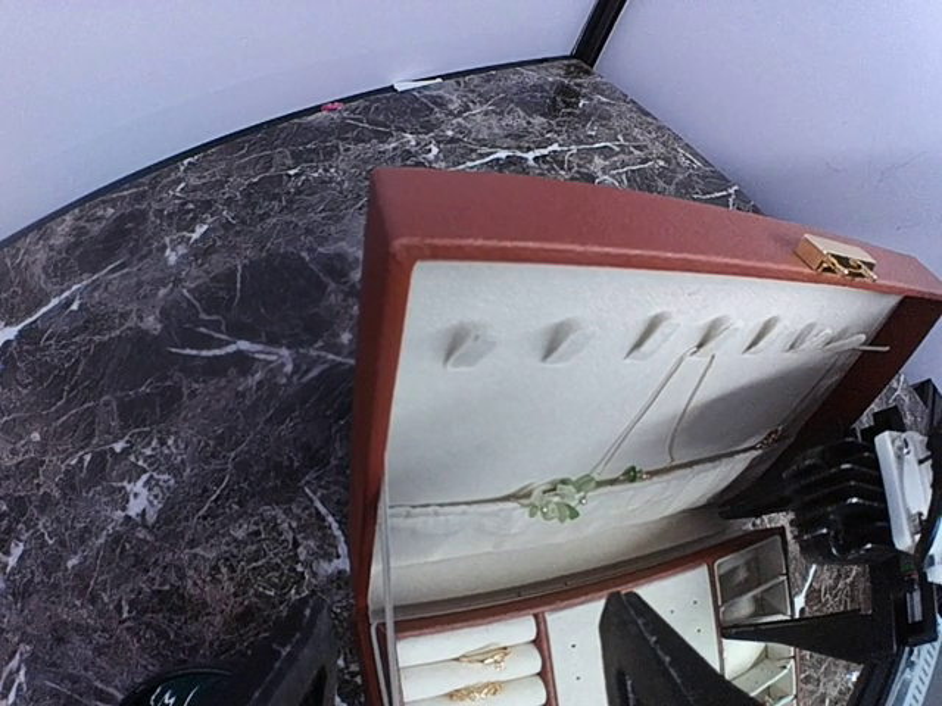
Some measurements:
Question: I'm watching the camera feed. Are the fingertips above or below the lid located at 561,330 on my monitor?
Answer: below

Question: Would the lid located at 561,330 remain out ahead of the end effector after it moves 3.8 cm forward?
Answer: yes

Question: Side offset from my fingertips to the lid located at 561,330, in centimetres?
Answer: 2.2 right

